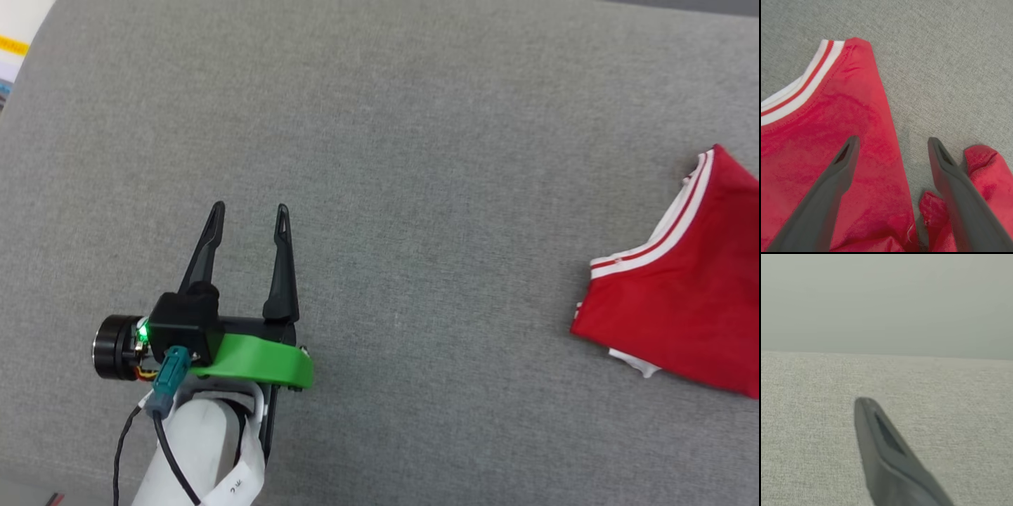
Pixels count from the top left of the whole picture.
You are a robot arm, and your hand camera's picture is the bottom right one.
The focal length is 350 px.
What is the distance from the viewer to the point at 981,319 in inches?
25.47

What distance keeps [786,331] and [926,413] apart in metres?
0.387

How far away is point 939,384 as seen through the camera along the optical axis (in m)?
0.363

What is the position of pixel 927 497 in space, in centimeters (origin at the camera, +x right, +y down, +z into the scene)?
(0.8, 2.4, 7.6)

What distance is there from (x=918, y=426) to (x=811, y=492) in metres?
0.107

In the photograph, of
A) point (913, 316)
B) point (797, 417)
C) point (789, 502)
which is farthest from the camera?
point (913, 316)

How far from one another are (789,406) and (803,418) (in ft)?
0.067

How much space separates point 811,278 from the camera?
0.572m

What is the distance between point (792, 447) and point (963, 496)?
4.55 inches

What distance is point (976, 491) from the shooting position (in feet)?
0.815

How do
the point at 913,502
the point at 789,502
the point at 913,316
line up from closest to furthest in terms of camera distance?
1. the point at 913,502
2. the point at 789,502
3. the point at 913,316

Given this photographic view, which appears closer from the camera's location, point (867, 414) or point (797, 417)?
point (867, 414)

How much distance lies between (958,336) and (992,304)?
7.0 cm

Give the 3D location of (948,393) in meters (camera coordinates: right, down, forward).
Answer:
(0.053, 0.012, 0.349)

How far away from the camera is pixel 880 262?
1.881 feet

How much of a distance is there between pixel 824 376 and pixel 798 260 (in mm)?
294

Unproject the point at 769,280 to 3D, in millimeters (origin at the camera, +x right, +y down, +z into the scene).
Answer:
(-192, -170, 563)

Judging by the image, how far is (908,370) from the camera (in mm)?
382

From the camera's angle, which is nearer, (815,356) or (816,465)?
(816,465)

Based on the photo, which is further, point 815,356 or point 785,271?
point 785,271

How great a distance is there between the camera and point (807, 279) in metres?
0.572

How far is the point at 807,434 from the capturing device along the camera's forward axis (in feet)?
0.863

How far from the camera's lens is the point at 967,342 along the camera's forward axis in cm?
66.7
